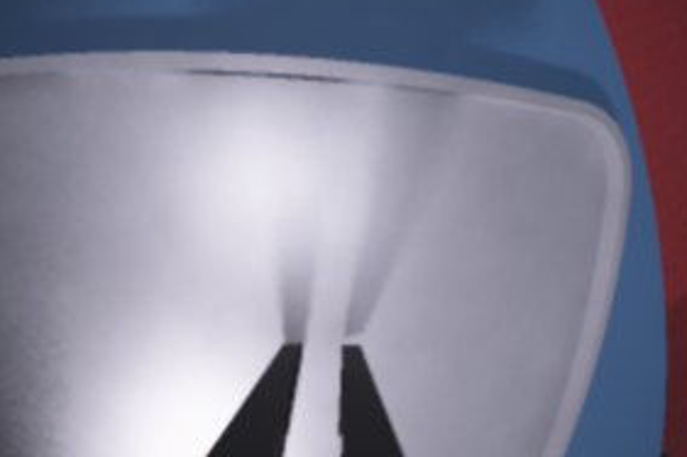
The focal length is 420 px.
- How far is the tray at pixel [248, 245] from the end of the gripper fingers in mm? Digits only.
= 47
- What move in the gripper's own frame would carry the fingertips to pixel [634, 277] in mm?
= 162 to the right / 5 up / 41 forward
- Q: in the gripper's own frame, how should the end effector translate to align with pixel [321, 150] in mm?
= 0 to the right / 72 up
